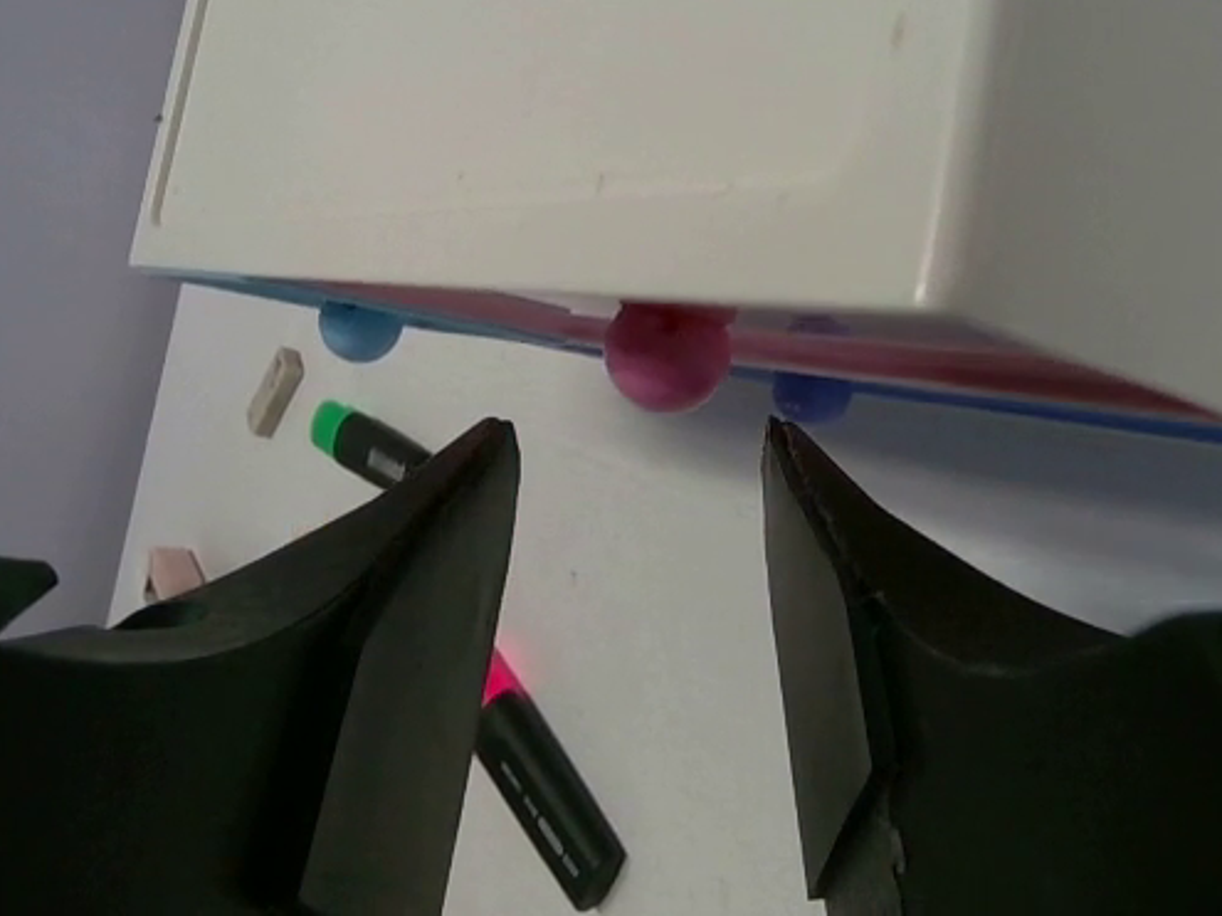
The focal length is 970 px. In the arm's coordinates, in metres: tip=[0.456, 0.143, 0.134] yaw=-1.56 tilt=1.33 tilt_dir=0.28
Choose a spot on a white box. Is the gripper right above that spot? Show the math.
White box: at (1038, 40)
Where the gripper would land: (1021, 521)
Error right in the image ≈ 0.085 m
Error up in the image ≈ 0.013 m
Image right, in the arm's axes = (cos(yaw), sin(yaw)) = (cos(-1.56), sin(-1.56)) = (0.011, -1.000)
Image up, in the arm's axes = (-sin(yaw), cos(yaw)) = (1.000, 0.011)
Move = error right × image right + error up × image up = 0.085 × (0.011, -1.000) + 0.013 × (1.000, 0.011) = (0.014, -0.085) m
Target = tip + move = (0.456, 0.143) + (0.014, -0.085) = (0.470, 0.058) m
Distance to move = √(0.014² + (-0.085)²) = 0.086 m
Lined up (within 0.02 m)? 0.086 ≥ 0.02, so no
